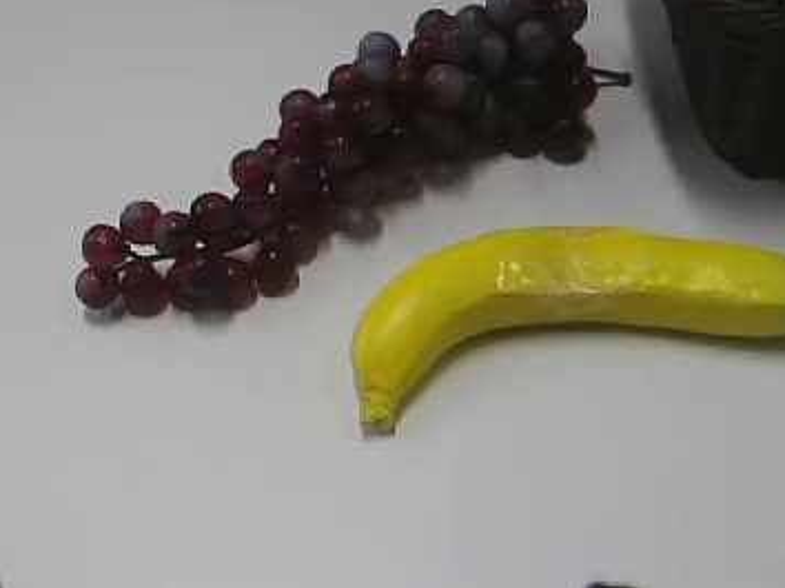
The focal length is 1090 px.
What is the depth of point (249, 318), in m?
0.44
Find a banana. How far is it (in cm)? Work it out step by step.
Location: (586, 300)
Endpoints: (351, 354), (776, 253)
Size in pixels = sqrt((776 - 351)**2 + (354 - 253)**2) = 437 px
Actual size ~ 15.9 cm
Distance = focal length * actual size / size in pixels = 1090 * 15.9 / 437 = 39.7 cm
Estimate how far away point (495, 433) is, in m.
0.40
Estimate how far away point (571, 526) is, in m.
0.37
